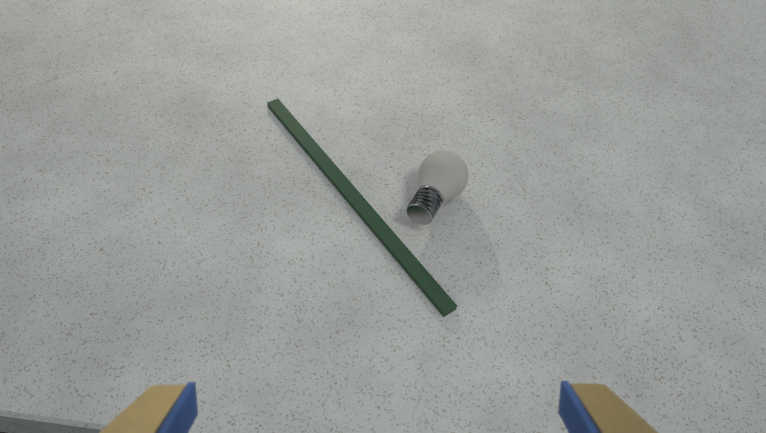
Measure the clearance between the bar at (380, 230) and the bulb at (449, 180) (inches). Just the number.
0.5
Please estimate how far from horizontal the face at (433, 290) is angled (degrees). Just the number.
1
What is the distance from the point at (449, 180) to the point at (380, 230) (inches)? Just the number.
2.0
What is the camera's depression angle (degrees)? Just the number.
50
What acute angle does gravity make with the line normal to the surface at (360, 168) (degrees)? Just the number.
0
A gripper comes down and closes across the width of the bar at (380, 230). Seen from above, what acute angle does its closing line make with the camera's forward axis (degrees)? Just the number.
56
